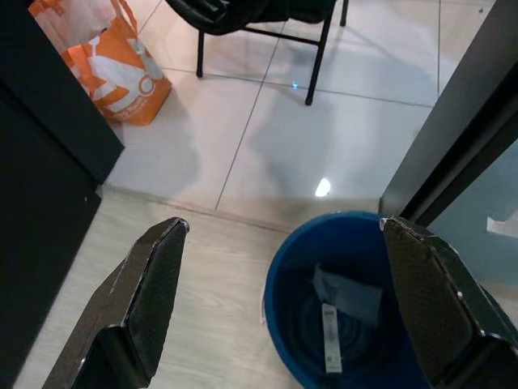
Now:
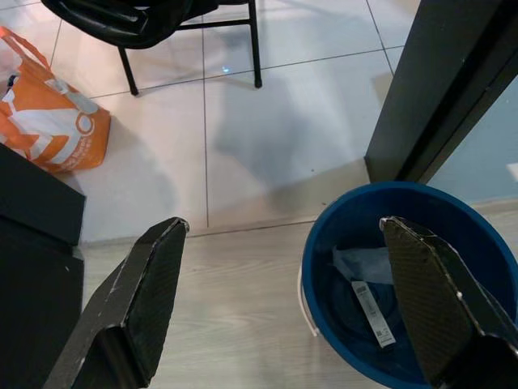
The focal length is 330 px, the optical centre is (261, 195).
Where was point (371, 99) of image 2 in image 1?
[407, 148]
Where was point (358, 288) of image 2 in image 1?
[327, 311]
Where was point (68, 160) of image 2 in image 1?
[122, 111]
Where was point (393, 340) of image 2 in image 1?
[340, 370]
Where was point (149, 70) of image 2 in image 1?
[219, 60]
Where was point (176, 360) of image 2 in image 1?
hidden
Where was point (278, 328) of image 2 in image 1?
[241, 320]
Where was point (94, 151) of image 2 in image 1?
[146, 112]
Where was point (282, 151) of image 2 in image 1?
[307, 167]
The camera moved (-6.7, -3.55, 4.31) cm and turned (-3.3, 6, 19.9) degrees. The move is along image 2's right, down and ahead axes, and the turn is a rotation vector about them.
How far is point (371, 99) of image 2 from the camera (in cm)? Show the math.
In image 1: (407, 148)
Lens distortion: small
Without the rotation = (407, 148) rotated by (3.3, -6, -19.9) degrees = (343, 91)
Parallax in x = 343 - 371 = -28 px
Pixels from centre = 343 - 261 = 82 px
Depth = (focal length * move right - pixels from centre * move ahead) / parallax = (330 * (-6.7) - 82 * 4.31) / (-28) = (-2211 - 353.42) / (-28) = -2564.42 / (-28) = 91.6 cm
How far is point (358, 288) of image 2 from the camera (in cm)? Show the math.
In image 1: (327, 311)
Lens distortion: small
Without the rotation = (327, 311) rotated by (3.3, -6, -19.9) degrees = (322, 266)
Parallax in x = 322 - 358 = -36 px
Pixels from centre = 322 - 261 = 61 px
Depth = (focal length * move right - pixels from centre * move ahead) / parallax = (330 * (-6.7) - 61 * 4.31) / (-36) = (-2211 - 262.91) / (-36) = -2473.91 / (-36) = 68.7 cm
